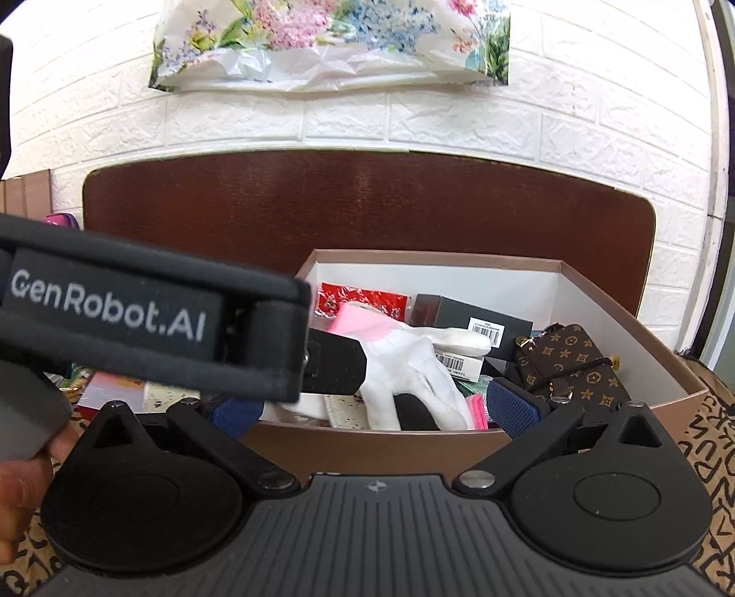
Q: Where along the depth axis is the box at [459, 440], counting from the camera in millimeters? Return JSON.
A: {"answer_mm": 133}
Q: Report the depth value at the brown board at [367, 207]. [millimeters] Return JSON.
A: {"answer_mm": 377}
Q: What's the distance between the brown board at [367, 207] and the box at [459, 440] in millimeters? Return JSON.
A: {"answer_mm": 297}
